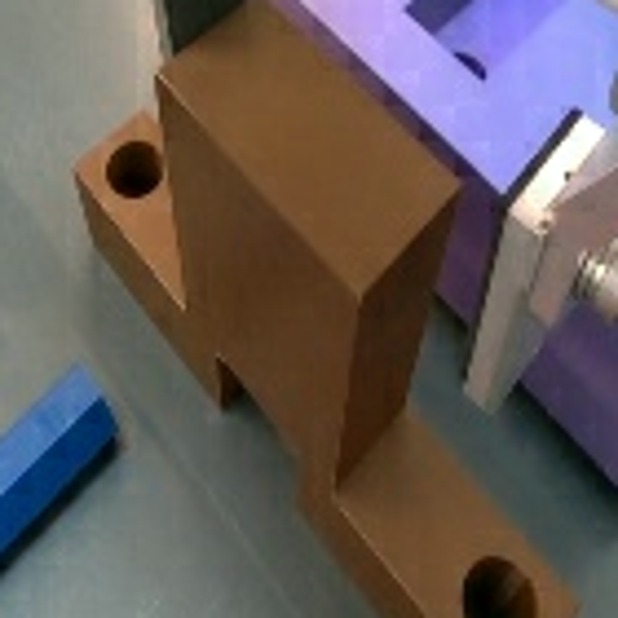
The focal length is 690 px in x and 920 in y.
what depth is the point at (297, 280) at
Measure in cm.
14.0 cm or so.
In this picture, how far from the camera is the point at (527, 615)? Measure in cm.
That's 17.7 cm.
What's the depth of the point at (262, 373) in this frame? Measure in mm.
Its depth is about 180 mm.
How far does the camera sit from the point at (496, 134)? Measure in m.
Close to 0.206 m.
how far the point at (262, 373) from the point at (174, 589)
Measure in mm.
Looks like 60 mm.
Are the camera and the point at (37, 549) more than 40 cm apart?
nope
